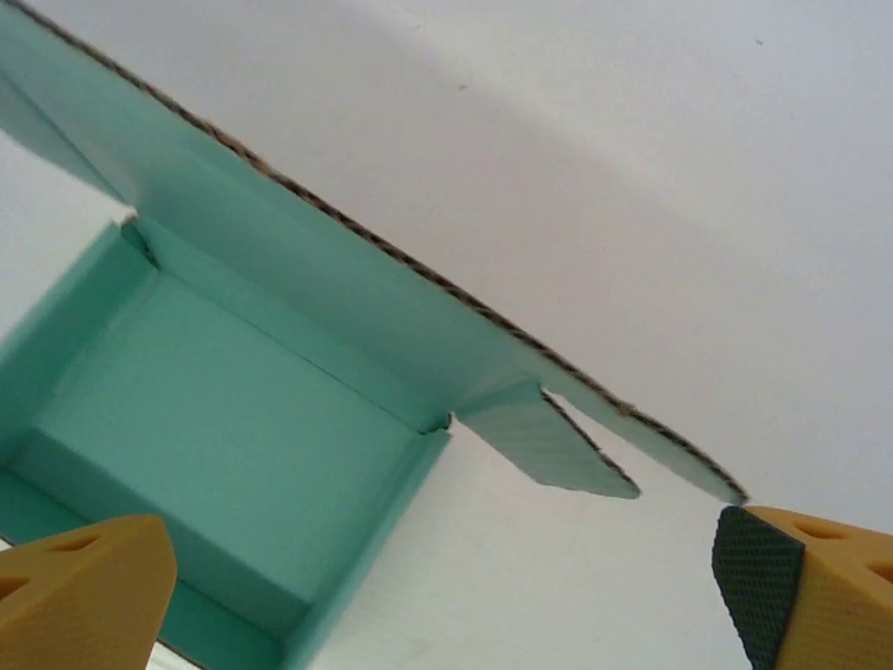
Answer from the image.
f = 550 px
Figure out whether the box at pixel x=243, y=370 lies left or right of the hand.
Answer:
Left
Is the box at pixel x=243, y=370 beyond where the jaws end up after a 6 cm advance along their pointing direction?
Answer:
Yep
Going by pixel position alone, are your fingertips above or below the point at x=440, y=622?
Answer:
Above
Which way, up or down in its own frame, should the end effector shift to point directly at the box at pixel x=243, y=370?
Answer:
Down
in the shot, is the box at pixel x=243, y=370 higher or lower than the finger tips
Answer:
Higher
